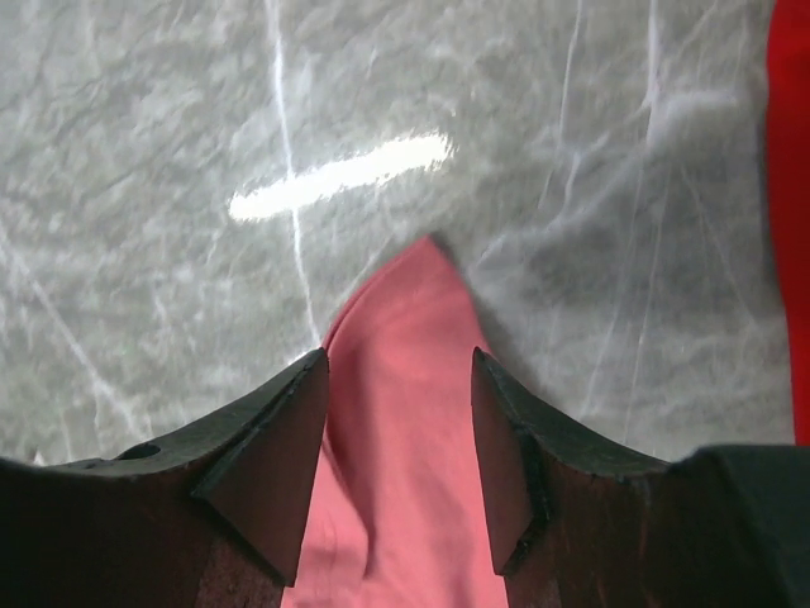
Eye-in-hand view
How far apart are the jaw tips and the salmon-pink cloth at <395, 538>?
The fingertips are 11.9 centimeters from the salmon-pink cloth at <395, 538>.
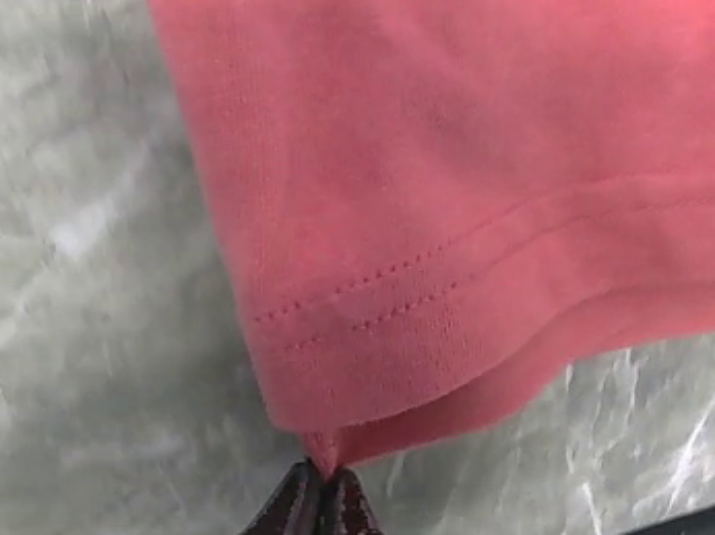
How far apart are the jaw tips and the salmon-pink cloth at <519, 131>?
The fingertips are 7.1 centimeters from the salmon-pink cloth at <519, 131>.
